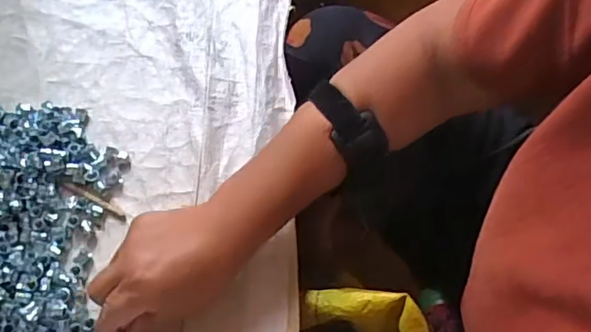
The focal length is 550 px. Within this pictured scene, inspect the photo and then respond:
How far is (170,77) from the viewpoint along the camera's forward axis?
525mm

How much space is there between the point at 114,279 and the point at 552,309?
281 mm

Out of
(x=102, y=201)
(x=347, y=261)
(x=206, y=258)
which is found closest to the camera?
(x=206, y=258)

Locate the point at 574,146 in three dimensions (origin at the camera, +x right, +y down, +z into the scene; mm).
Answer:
(141, -10, 277)

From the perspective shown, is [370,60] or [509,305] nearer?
[509,305]

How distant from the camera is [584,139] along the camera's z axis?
0.889 ft

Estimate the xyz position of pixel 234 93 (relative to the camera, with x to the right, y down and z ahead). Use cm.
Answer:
(-5.7, -6.8, 51.5)

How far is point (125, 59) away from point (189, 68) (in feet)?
0.23

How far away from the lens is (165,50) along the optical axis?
0.54 m

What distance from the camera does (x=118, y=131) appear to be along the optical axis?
1.654ft

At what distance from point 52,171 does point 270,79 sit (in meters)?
0.21

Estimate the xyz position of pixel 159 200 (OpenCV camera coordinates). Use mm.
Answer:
(-117, 30, 473)

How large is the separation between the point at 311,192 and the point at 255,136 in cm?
11.4

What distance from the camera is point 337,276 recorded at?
90.1 cm

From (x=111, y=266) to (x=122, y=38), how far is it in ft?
0.83

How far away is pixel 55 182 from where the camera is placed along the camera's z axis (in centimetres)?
47.2

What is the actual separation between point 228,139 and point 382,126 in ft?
0.50

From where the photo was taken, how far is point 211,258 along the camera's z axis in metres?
0.39

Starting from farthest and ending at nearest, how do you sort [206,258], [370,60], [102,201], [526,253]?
[102,201] → [370,60] → [206,258] → [526,253]

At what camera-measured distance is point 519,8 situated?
319mm

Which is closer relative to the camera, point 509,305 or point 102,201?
point 509,305

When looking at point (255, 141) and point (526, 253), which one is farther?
point (255, 141)

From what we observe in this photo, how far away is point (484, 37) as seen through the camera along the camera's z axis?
34.3 centimetres
